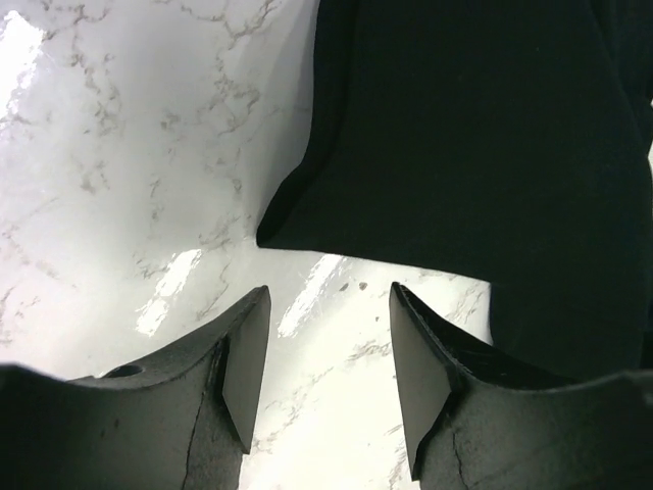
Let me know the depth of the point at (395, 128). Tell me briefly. I'd say 0.178 m.
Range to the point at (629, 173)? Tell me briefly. I'd estimate 0.249 m.
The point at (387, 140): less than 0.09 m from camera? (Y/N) N.
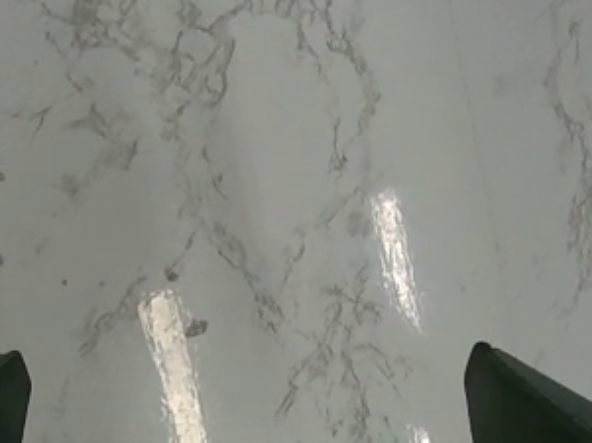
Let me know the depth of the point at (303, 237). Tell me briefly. I'd say 0.352 m.
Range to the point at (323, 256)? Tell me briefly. I'd estimate 0.356 m.
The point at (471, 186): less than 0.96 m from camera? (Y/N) Y.
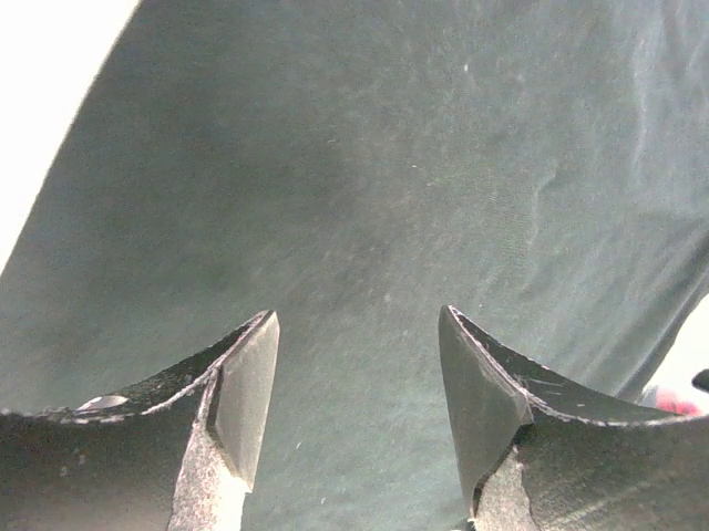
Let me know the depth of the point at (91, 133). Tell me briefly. I'd say 0.118 m.
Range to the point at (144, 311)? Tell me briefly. I'd estimate 0.147 m.
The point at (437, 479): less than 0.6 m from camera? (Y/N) Y.
